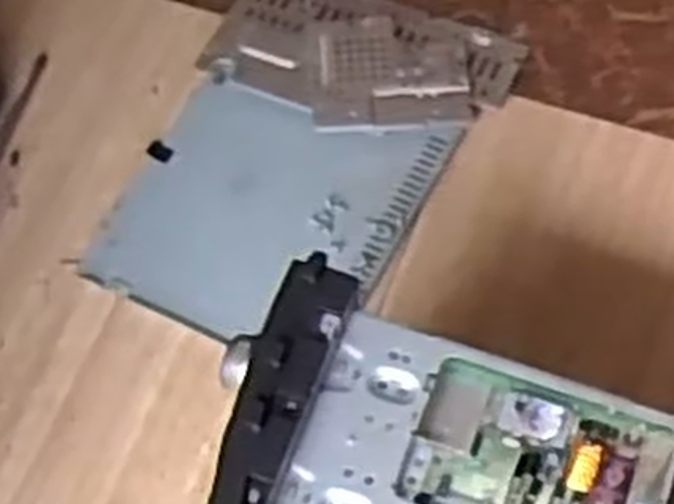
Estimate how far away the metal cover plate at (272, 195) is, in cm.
70.4
